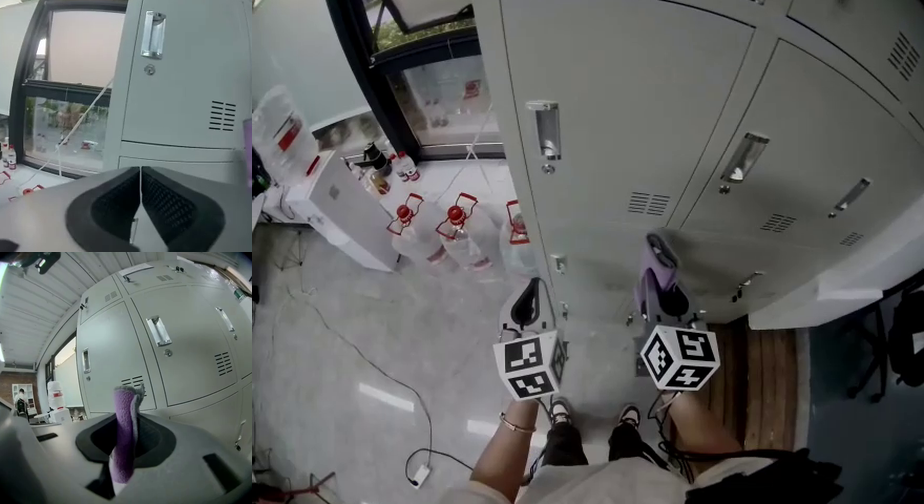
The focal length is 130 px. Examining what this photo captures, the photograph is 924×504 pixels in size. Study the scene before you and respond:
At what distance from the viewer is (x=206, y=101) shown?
22.9 cm

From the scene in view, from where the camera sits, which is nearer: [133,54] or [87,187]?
[87,187]

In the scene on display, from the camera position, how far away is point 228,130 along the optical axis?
9.32 inches

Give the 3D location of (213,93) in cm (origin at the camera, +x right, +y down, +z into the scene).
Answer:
(18.0, -6.2, 22.5)

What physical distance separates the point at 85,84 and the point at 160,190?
1.11 metres

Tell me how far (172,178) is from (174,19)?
0.955 ft

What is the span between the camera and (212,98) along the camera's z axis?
0.745 ft

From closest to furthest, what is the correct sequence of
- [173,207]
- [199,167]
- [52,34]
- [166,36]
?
[173,207]
[166,36]
[199,167]
[52,34]

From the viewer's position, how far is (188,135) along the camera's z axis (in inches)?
9.45

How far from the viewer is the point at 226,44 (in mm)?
206

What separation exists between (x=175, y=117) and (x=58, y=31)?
1.35m

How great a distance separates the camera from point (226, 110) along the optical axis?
0.754 feet

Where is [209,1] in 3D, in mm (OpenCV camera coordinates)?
(202, -295, 188)

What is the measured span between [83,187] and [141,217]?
0.26 meters

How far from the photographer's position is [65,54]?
101.4 cm

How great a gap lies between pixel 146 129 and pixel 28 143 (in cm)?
135.2

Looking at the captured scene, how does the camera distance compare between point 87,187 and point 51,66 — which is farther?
point 51,66

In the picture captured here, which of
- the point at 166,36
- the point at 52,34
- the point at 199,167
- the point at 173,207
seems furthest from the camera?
the point at 52,34

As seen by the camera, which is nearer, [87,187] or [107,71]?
[87,187]

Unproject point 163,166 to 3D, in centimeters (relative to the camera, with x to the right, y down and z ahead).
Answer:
(7.1, 8.1, 25.0)

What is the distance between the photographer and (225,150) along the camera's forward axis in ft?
0.80

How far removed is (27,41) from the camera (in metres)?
0.83

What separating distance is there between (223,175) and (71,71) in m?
1.23
